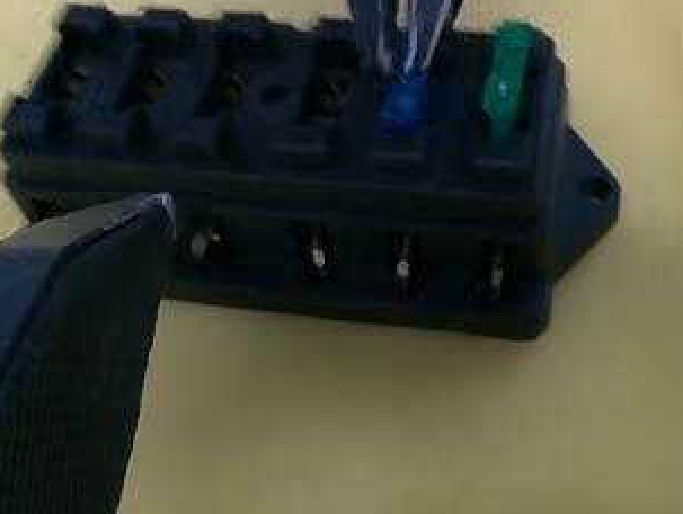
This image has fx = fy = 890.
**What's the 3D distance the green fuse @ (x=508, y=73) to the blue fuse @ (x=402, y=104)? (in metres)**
roughly 0.016 m

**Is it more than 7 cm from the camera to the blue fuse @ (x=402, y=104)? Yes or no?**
yes

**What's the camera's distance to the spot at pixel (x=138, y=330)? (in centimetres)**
roughly 9.2 cm

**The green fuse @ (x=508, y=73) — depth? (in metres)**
roughly 0.126 m

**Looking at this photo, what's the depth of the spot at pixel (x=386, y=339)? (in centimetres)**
roughly 14.6 cm

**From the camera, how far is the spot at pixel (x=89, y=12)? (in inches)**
roughly 6.0 in

